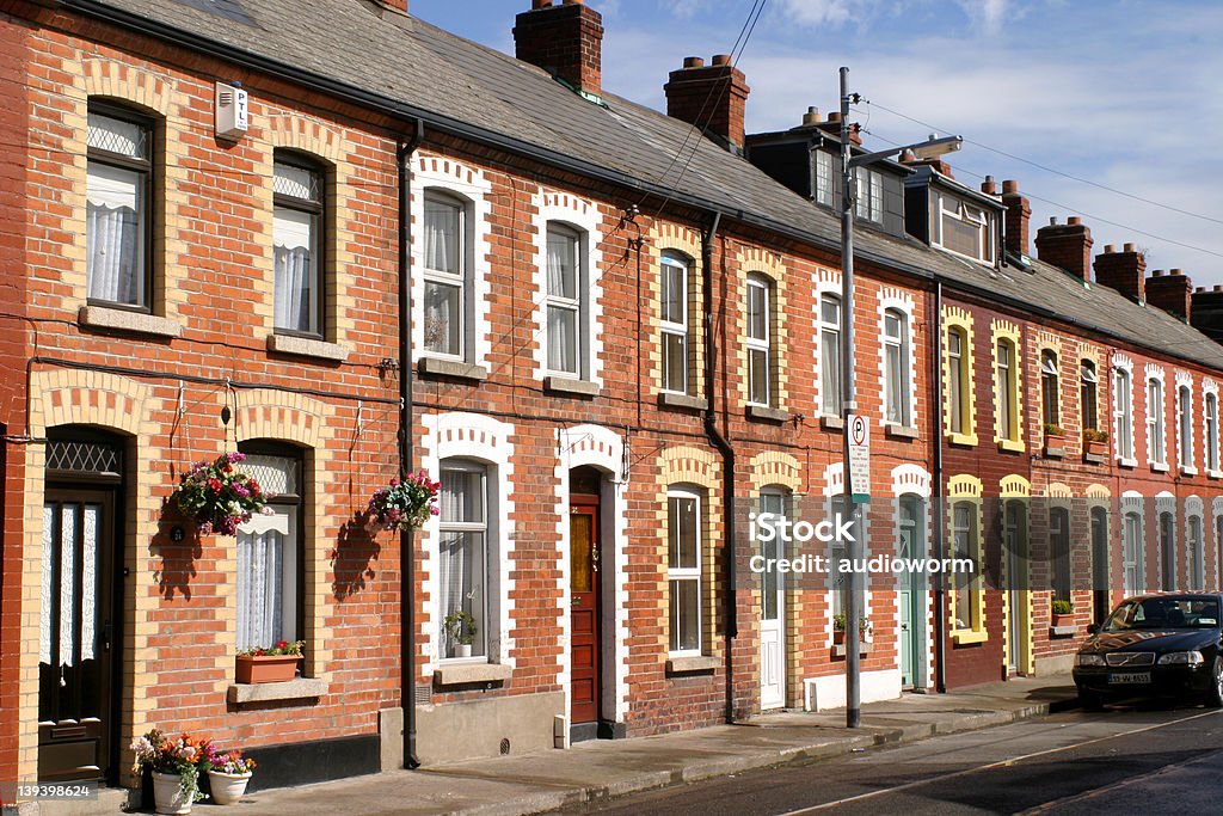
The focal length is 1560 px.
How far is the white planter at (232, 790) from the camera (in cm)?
1318.0
